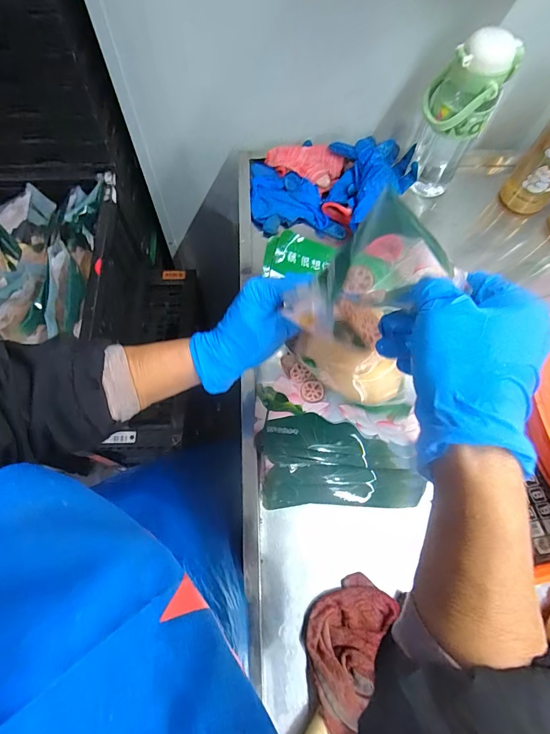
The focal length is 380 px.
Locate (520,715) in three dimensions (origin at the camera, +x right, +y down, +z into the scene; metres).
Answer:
(0.092, 0.130, 0.145)

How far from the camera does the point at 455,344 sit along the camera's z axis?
191 mm

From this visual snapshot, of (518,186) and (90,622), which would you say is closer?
(90,622)

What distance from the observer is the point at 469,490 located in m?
0.175

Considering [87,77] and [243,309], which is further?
[87,77]

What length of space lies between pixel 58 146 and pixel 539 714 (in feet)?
2.752

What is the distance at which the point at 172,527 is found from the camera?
14.62 inches

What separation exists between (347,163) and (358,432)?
1.449ft

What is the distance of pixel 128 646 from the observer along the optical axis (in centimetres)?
18.7

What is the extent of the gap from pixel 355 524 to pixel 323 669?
0.145 meters

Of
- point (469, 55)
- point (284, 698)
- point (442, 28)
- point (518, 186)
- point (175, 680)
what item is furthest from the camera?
point (518, 186)

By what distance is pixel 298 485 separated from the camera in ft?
1.469

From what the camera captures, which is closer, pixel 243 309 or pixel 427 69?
pixel 243 309

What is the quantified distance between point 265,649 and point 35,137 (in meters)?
0.806

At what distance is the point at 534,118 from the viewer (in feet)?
2.154

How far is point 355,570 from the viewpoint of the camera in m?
0.444

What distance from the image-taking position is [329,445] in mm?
463

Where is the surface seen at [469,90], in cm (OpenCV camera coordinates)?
(24.8, -35.3, 49.1)

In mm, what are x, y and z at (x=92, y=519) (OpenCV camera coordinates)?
(-111, 92, 233)

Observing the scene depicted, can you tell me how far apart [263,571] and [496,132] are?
2.678ft

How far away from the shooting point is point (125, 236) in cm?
71.3

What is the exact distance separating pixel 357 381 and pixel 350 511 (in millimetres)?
181

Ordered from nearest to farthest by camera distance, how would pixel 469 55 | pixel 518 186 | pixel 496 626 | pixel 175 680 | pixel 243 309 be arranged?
1. pixel 496 626
2. pixel 175 680
3. pixel 243 309
4. pixel 469 55
5. pixel 518 186
